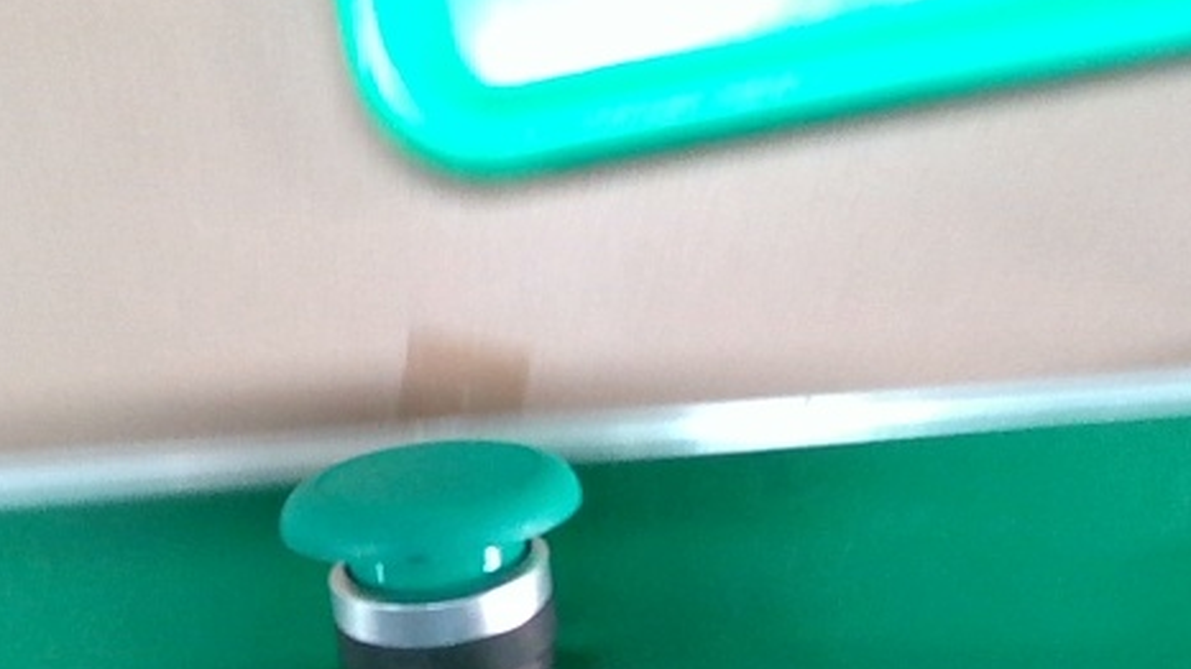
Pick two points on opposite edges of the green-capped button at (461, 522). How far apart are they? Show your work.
Real size ≈ 3.6 cm
Edge pixels: (282, 522), (560, 522)
Apparent size = 560 - 282 = 278 px
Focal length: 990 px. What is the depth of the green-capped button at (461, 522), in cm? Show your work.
Depth = focal length · real size / apparent size = 990 · 3.6 / 278 = 12.8 cm
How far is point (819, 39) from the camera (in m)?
0.215
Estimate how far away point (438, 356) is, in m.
0.235
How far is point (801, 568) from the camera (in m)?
0.168
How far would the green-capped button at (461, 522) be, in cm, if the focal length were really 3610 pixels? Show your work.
Depth = focal length · real size / apparent size = 3610 · 3.6 / 278 = 46.7 cm
